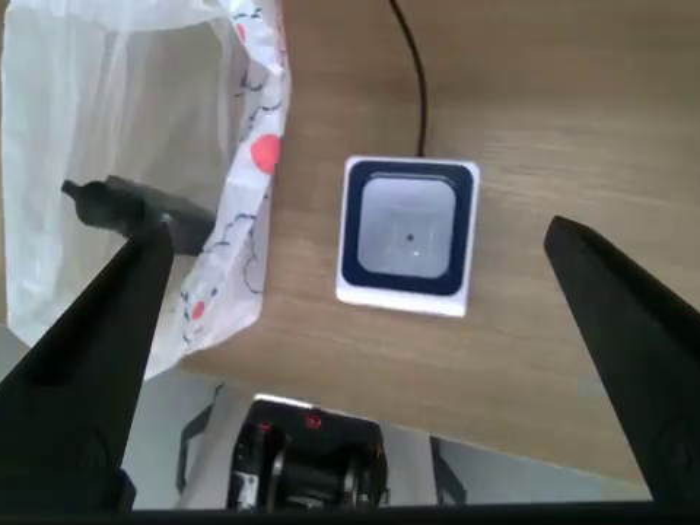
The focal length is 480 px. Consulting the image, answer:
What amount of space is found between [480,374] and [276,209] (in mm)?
214

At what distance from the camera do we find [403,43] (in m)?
0.403

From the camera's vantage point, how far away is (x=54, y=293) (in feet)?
1.145

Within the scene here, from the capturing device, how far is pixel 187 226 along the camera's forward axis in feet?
1.171

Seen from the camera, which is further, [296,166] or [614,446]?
[296,166]

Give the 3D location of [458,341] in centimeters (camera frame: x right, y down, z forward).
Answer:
(8.1, 6.1, 36.6)

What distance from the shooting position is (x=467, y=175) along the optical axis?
31.2 cm

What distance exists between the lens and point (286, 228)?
0.408 m

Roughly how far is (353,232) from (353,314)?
0.086m

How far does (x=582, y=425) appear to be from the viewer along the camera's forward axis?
0.342 metres

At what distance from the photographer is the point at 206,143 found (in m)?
0.426

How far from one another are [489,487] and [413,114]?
91.7 cm

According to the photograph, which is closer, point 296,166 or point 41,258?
point 41,258

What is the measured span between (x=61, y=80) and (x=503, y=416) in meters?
0.413

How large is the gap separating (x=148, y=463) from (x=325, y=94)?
1179mm

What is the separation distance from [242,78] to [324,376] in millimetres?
276

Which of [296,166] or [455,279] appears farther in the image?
[296,166]

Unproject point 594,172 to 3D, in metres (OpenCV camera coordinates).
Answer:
(0.177, -0.066, 0.358)

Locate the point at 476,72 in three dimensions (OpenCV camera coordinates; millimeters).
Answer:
(100, -153, 386)

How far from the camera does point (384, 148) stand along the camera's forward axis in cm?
39.7

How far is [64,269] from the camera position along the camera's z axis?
0.350 m
